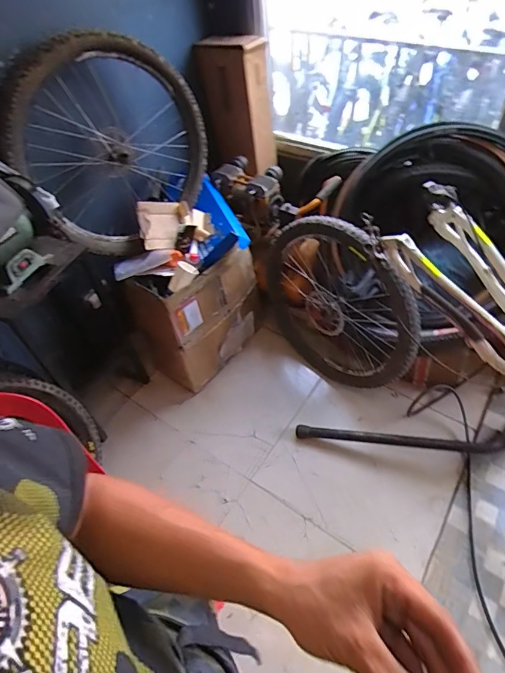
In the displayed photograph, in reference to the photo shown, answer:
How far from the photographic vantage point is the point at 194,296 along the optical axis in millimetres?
1391

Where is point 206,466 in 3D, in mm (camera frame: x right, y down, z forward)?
(-155, 441, 1494)

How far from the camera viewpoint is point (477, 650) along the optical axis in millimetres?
1157

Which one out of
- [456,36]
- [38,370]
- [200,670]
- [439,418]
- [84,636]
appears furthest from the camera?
[456,36]

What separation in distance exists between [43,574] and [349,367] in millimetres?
1465

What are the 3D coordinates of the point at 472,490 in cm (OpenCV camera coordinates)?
(70.5, 49.2, 136.7)

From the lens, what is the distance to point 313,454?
149.5cm

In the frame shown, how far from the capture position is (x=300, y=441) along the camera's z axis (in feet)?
4.964

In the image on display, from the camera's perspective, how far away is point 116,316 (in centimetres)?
167.3

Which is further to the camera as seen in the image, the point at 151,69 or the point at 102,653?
the point at 151,69

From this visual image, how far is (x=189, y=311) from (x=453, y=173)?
37.73 inches

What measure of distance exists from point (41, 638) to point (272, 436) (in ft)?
4.328

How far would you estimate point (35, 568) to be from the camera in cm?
26.4

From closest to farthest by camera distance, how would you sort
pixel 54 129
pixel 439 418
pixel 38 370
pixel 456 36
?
pixel 54 129
pixel 38 370
pixel 439 418
pixel 456 36

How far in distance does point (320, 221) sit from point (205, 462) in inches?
35.13

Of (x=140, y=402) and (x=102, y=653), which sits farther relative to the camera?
(x=140, y=402)

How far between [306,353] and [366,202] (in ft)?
2.083

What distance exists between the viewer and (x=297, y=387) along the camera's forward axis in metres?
1.707

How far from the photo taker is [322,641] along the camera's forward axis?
29.5cm

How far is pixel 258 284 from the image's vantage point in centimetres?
169.9

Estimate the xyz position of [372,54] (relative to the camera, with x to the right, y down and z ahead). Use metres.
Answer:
(0.562, -1.318, 1.918)

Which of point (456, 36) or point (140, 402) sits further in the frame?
point (456, 36)

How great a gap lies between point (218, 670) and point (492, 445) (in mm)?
1199
